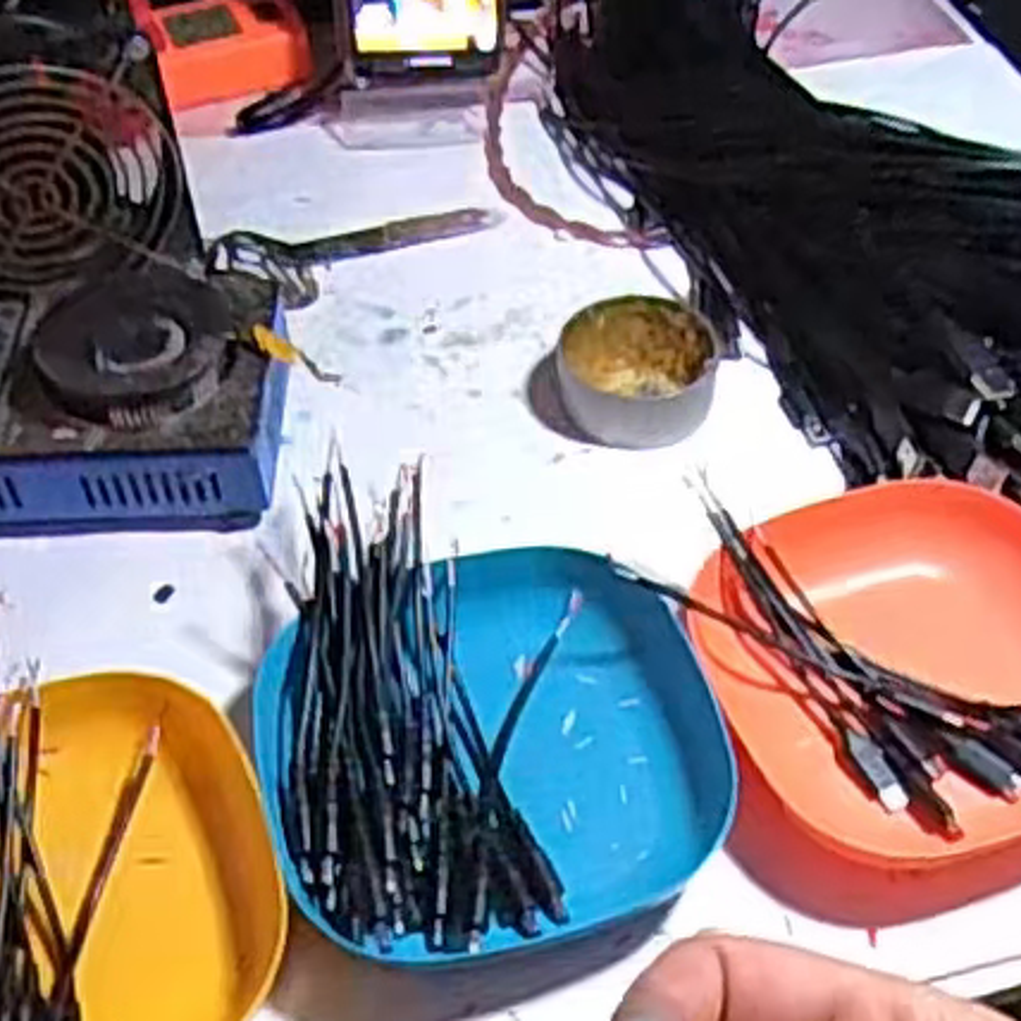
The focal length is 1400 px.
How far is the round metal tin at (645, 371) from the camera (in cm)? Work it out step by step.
Opposite edges: (554, 361), (718, 361)
Real size ≈ 6.7 cm
Size in pixels = 718 - 554 = 164 px
Depth = focal length · real size / size in pixels = 1400 · 6.7 / 164 = 57.2 cm
